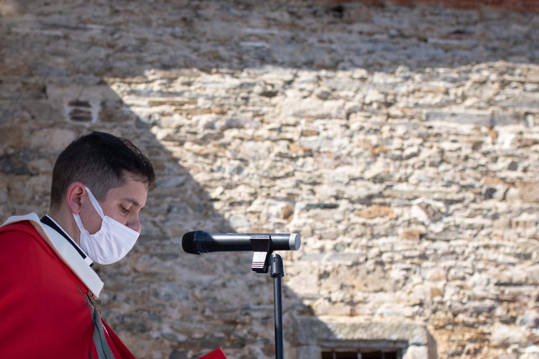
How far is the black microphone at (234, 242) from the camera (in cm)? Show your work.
Opposite edges: (181, 242), (301, 242)
Physical size across the line of sight ≈ 38.5 cm
Size in the image = 301 − 181 = 120 px
Focal length ≈ 800 px
Depth = focal length × physical size ÷ size in the image = 800 × 38.5 ÷ 120 = 256.7 cm
